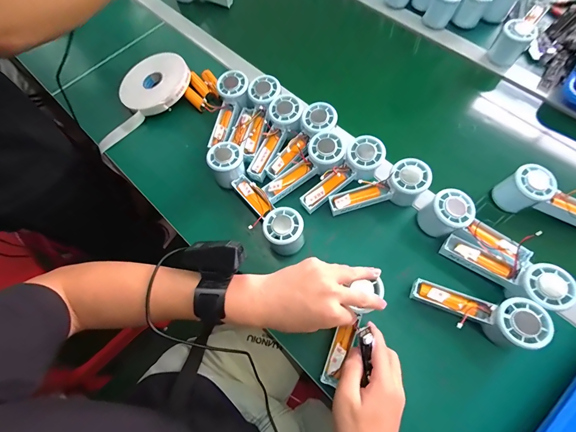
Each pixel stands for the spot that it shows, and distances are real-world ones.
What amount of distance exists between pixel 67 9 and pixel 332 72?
0.655 metres

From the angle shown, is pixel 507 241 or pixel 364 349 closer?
pixel 364 349

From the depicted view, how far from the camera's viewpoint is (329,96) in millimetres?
926

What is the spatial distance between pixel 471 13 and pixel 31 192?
36.47 inches

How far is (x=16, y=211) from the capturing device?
551mm

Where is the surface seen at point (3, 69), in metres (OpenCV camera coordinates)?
(-0.839, -0.432, 0.856)

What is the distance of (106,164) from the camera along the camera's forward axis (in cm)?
59.0

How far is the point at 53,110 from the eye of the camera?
1.155 m

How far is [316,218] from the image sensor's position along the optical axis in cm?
47.3

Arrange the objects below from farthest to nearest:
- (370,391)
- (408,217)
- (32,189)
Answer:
(32,189), (408,217), (370,391)

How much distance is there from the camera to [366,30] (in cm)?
75.8

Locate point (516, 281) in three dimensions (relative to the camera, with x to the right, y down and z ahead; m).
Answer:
(0.301, 0.087, 0.382)

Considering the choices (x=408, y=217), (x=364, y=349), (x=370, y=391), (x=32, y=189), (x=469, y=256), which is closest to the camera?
(x=370, y=391)

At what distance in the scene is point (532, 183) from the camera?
418 millimetres

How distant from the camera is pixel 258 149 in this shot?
49.1cm

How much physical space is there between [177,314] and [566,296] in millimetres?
465

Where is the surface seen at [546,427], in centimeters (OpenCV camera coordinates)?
(29.4, 24.1, 33.0)

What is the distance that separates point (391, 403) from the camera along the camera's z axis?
0.310 m

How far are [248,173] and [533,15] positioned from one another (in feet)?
2.129

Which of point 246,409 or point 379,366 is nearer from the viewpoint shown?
point 379,366

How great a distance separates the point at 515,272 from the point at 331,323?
10.88 inches

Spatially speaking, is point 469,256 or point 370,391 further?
point 469,256

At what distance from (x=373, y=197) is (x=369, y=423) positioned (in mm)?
290
